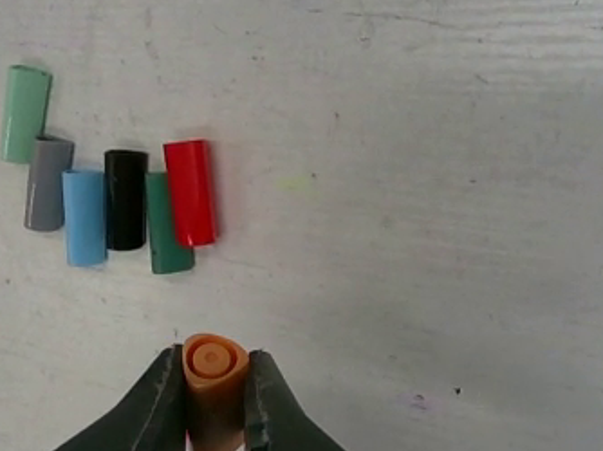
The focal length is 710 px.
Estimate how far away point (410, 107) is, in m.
0.182
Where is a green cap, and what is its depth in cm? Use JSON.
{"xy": [27, 83], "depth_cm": 22.2}
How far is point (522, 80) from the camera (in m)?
0.169
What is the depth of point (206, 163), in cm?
20.4
